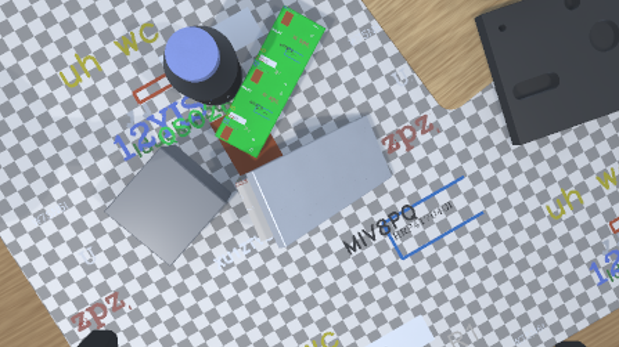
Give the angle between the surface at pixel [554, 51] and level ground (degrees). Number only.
0

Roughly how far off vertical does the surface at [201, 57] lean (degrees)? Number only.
90

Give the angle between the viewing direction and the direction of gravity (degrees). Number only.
7

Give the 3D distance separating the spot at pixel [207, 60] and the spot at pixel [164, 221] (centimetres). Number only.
12.8

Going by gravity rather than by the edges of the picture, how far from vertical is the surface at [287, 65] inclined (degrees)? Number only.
90

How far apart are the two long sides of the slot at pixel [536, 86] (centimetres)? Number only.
1.4

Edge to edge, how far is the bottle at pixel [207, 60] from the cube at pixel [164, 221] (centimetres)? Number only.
4.0

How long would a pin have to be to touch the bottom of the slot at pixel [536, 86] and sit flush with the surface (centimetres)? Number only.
1.2

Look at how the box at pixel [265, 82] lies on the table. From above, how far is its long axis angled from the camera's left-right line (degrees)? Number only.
62

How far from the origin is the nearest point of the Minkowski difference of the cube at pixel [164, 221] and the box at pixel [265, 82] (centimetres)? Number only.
2.8

